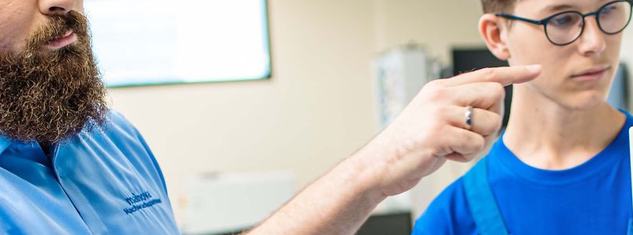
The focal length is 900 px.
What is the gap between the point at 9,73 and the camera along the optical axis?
1.36m

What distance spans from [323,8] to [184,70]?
1.16 meters

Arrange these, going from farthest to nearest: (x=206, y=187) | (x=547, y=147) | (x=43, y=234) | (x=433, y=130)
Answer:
(x=206, y=187)
(x=547, y=147)
(x=43, y=234)
(x=433, y=130)

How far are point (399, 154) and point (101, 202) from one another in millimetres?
591

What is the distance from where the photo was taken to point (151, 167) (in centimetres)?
170

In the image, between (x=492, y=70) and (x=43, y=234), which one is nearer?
(x=492, y=70)

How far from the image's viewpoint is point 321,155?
701 centimetres

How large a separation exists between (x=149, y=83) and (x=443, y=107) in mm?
6234

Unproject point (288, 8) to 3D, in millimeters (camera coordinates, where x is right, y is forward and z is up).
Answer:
(-207, 7007, 839)

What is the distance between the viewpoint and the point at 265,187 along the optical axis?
5.76 metres

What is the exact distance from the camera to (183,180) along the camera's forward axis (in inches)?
272

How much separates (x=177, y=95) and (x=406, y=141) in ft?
20.3

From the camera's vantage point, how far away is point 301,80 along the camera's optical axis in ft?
23.1

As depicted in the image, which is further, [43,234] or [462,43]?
[462,43]

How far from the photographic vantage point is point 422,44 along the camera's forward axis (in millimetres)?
6697

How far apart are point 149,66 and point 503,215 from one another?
589cm

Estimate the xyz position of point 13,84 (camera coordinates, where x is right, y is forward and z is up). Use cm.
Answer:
(-43, 135, 5)

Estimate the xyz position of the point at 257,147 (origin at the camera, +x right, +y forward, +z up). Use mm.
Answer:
(-440, 7054, -229)

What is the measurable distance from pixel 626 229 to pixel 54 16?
912 mm

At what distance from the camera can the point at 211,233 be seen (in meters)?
3.84

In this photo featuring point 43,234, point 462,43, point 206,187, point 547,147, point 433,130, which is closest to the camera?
point 433,130

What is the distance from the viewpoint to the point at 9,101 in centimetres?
133
